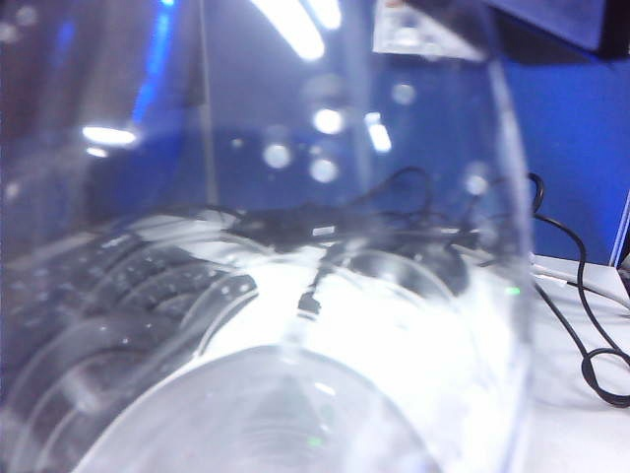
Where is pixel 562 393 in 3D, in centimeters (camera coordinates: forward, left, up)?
(32.7, -17.4, -11.4)

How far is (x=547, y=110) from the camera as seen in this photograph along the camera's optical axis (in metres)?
0.52

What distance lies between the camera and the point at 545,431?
11.54 inches

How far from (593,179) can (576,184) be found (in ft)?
0.06

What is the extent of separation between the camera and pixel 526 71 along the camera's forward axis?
0.51 meters

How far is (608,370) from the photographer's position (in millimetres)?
358

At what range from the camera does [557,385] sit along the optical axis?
333 millimetres

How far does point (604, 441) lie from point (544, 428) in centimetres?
3.8

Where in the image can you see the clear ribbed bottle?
(296, 297)

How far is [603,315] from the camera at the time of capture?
429 mm

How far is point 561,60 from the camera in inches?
19.44

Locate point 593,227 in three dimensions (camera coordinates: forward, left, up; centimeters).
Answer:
(52.5, -31.5, 1.2)

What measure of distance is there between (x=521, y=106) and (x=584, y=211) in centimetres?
14.3

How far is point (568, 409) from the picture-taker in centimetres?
31.4
